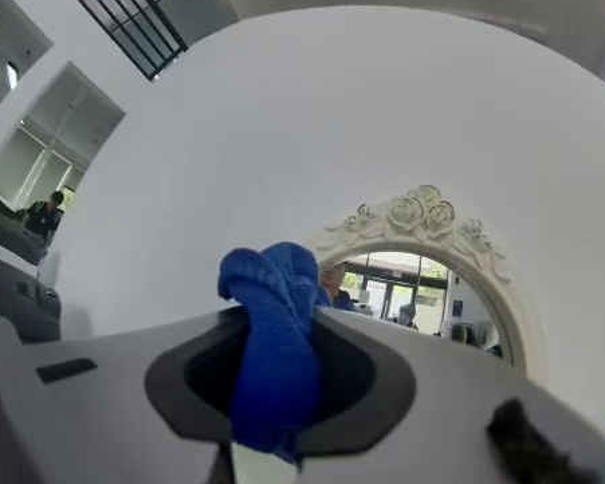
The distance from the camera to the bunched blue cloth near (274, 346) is 0.087 metres.
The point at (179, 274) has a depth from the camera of 0.437 metres.
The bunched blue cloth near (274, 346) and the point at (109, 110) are 2.440 metres apart.
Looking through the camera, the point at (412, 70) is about 0.442 metres away.
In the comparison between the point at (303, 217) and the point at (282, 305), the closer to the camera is the point at (282, 305).
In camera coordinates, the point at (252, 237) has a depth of 0.413 metres.
